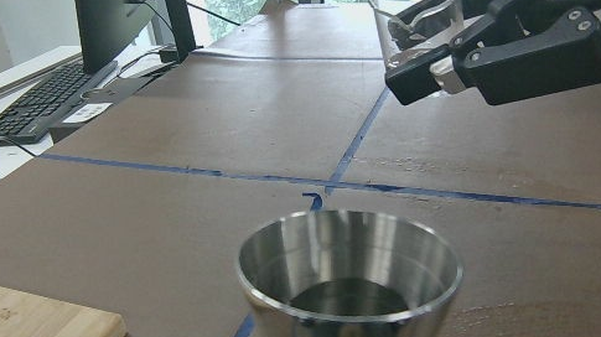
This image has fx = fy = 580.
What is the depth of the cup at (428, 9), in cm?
32.9
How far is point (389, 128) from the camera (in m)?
0.706
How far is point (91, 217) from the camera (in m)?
0.592
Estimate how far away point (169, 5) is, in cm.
112.8
